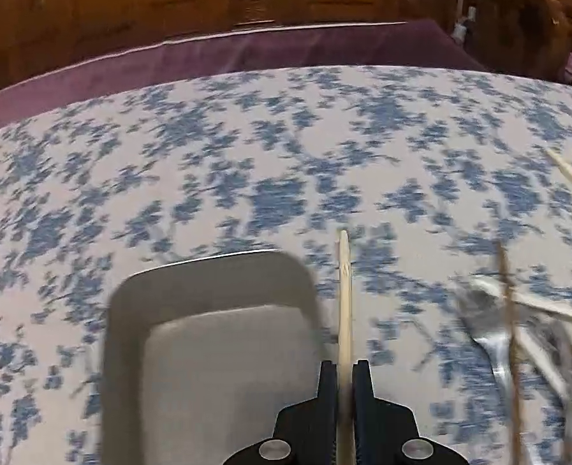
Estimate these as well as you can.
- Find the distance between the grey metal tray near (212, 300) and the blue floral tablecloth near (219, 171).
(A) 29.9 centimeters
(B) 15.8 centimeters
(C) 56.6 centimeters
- (B)
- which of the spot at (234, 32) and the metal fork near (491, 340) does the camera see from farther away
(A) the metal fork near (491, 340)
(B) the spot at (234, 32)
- (B)
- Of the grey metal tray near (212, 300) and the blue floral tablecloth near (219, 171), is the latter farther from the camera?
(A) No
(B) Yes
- (B)
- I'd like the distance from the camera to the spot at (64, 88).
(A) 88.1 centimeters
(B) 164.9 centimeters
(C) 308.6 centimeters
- (A)
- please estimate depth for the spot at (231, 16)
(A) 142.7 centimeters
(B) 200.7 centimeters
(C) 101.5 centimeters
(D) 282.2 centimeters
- (C)
